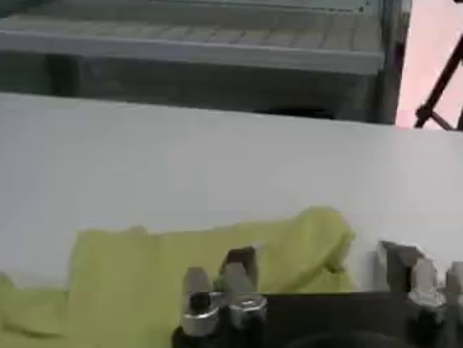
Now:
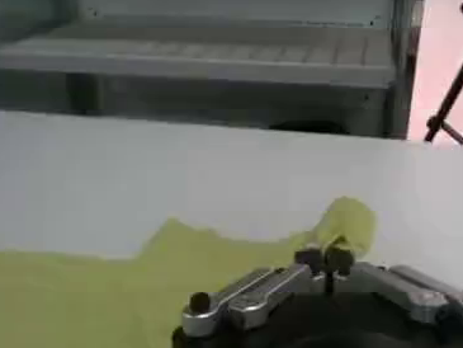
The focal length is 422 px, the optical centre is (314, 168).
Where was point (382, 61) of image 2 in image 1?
[371, 47]
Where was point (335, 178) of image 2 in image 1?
[323, 164]
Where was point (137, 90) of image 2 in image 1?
[120, 74]
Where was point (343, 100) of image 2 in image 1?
[331, 88]
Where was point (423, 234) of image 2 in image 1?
[414, 223]
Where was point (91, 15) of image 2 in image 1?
out of view
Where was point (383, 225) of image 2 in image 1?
[373, 213]
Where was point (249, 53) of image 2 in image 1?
[235, 37]
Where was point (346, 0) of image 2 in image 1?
out of view
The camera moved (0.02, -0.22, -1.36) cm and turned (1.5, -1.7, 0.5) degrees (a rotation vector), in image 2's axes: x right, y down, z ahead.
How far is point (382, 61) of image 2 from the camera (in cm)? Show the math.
In image 1: (371, 47)
Lens distortion: small
With the camera's turn undone = (371, 47) rotated by (-1.5, 1.7, -0.5) degrees = (382, 58)
Shift in y = 58 − 61 = -3 px, too small to triangulate
Depth by eye ≈ 84.8 cm
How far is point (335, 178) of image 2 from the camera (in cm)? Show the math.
In image 1: (323, 164)
Lens distortion: small
With the camera's turn undone = (323, 164) rotated by (-1.5, 1.7, -0.5) degrees = (336, 175)
Shift in y = 175 − 178 = -3 px, too small to triangulate
Depth by eye ≈ 33.0 cm
